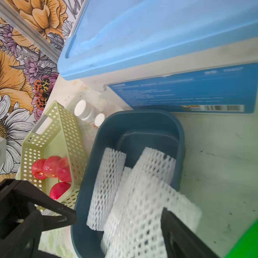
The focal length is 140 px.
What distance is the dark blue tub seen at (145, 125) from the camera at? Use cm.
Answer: about 30.2 cm
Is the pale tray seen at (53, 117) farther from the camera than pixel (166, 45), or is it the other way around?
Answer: the pale tray seen at (53, 117)
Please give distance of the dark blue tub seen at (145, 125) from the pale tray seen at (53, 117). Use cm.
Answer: about 31.9 cm
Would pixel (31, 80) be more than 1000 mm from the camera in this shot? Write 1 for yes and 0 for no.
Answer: 0
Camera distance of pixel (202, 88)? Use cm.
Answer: about 20.0 cm
